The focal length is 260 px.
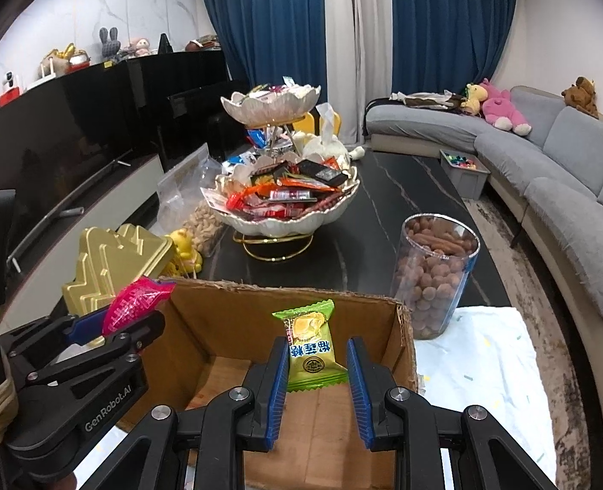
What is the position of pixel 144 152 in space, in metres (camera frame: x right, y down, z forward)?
(-1.080, -0.656, 1.507)

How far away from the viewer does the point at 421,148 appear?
157.3 cm

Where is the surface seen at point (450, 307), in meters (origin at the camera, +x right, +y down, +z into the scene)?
(0.183, 0.074, 0.283)

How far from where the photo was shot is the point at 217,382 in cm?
28.6

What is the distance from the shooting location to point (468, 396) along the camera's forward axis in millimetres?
237

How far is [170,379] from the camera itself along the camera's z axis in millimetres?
238

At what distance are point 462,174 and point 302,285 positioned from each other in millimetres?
1398

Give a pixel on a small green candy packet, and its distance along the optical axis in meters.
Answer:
(312,347), 0.112 meters

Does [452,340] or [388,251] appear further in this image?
[388,251]

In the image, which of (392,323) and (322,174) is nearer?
(392,323)

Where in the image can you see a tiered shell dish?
(287, 222)

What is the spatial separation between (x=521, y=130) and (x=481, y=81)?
766 mm

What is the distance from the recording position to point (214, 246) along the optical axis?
0.537 metres

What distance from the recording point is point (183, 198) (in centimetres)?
48.5

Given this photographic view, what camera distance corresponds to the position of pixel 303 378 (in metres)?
0.108

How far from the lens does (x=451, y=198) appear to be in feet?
2.046

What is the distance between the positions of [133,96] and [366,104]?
1.915m

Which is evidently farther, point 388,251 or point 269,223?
point 388,251

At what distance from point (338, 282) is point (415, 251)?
17.9 cm
